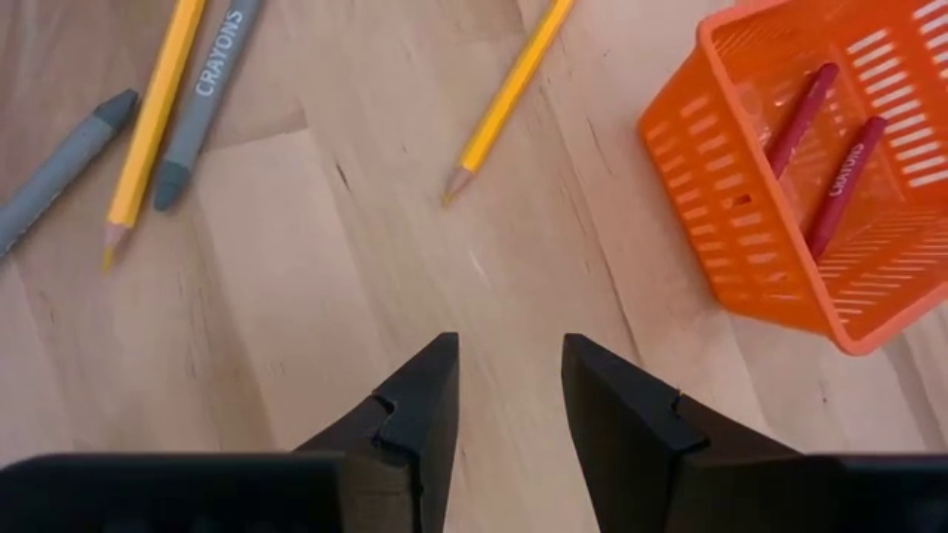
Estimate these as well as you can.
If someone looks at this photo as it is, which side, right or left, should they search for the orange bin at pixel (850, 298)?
right
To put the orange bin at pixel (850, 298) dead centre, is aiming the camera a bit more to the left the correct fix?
no
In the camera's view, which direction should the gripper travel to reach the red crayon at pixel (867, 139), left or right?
right
